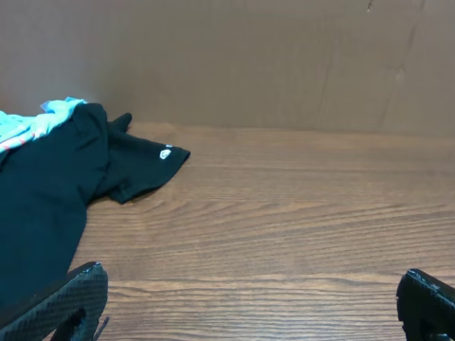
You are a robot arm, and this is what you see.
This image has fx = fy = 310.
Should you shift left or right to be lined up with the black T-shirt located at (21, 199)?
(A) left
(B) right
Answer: A
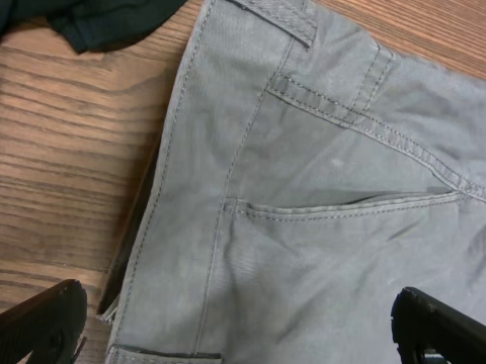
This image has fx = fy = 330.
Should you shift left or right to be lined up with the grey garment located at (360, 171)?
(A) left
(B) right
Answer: B
